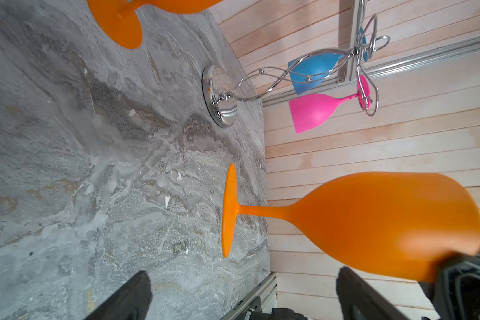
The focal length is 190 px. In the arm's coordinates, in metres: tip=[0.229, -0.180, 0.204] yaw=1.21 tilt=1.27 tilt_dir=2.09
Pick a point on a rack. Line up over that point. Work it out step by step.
Rack: at (223, 112)
Going straight down, the gripper lands at: (46, 267)
Gap right in the image ≈ 0.249 m
Gap up in the image ≈ 0.312 m
Image right, in the arm's axes = (cos(yaw), sin(yaw)) = (cos(1.21), sin(1.21)) = (0.353, 0.936)
Image up, in the arm's axes = (-sin(yaw), cos(yaw)) = (-0.936, 0.353)
Move = gap right * image right + gap up * image up = 0.249 * (0.353, 0.936) + 0.312 * (-0.936, 0.353) = (-0.204, 0.343) m
New position = tip + move = (0.229, -0.180) + (-0.204, 0.343) = (0.025, 0.163) m
Distance to move = sqrt((-0.204)^2 + 0.343^2) = 0.399 m
Already lined up (within 0.02 m)? 0.399 >= 0.02, so no
